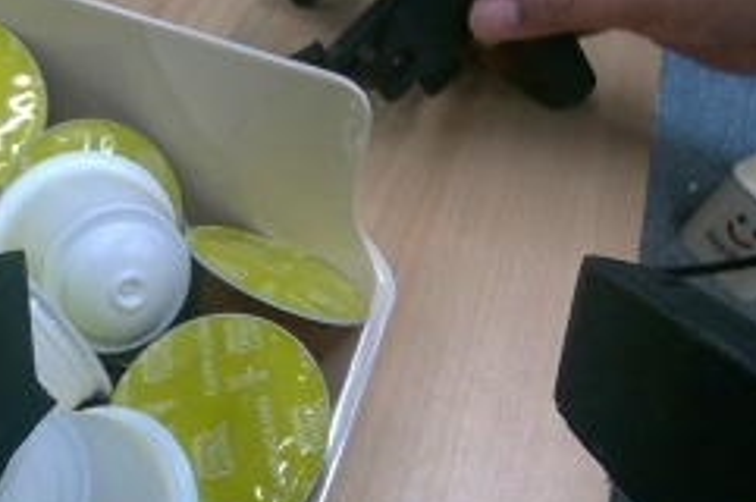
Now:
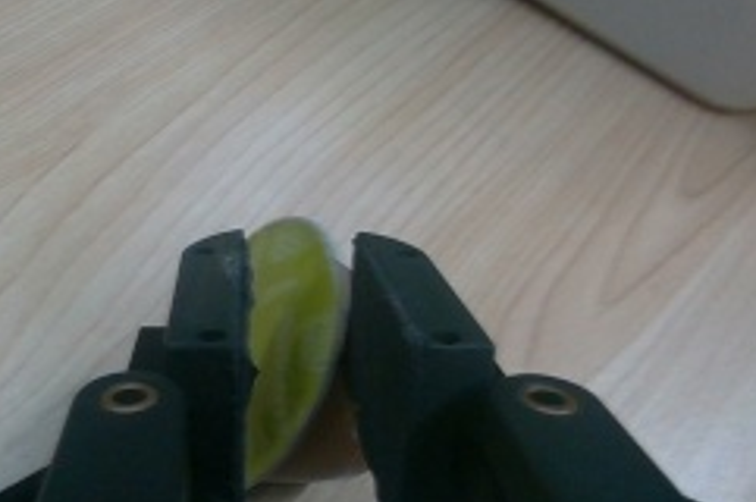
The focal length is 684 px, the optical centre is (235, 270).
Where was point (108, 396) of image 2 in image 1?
on the gripper
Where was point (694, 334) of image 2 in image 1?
out of view
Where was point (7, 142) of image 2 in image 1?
out of view
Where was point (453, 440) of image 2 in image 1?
on the gripper
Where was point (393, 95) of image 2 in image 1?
out of view
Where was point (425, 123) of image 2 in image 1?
out of view
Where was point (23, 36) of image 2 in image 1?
out of view
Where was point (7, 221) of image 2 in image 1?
out of view
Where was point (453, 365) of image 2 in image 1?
on the gripper
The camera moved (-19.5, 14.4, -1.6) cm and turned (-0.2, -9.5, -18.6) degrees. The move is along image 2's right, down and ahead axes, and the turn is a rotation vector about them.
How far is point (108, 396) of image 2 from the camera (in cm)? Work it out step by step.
Match in image 1: it moves with the camera, so can't triangulate
Depth ~ 7.5 cm
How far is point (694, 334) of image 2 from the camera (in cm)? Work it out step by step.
Match in image 1: out of view, so can't triangulate
Depth ~ 17.1 cm
